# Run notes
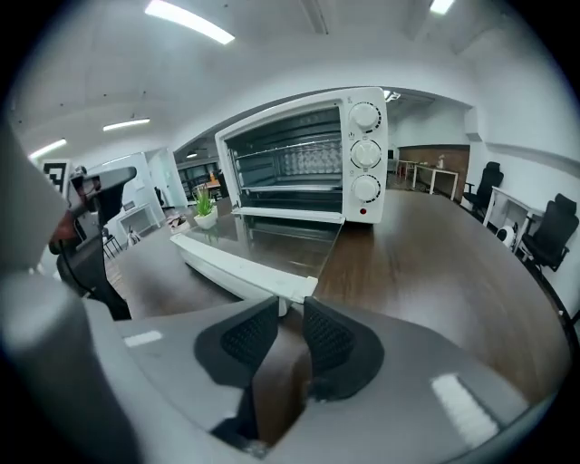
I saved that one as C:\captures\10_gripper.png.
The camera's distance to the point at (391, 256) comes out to 20.2 cm.
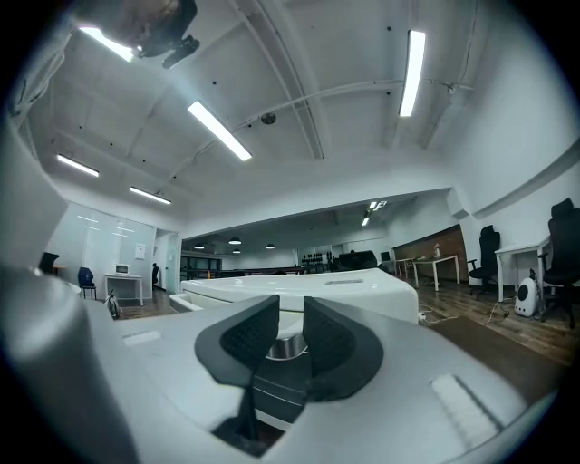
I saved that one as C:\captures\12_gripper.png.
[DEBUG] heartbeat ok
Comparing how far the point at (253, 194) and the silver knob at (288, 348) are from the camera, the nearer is the silver knob at (288, 348).
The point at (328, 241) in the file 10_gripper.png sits 24.8 cm from the camera.
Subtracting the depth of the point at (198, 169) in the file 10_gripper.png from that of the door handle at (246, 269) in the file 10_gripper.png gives -408.0 cm.
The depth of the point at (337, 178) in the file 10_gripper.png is 44.6 cm.
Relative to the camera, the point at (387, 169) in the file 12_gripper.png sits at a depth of 217.5 cm.
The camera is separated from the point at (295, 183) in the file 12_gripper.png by 284.2 cm.
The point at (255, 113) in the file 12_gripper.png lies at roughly 171.7 cm from the camera.
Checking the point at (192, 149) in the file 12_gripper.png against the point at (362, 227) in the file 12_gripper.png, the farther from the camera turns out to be the point at (362, 227) in the file 12_gripper.png.
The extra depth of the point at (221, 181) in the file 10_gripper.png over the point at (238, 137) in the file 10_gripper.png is 109.1 cm.
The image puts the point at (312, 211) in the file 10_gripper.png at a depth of 31.4 cm.
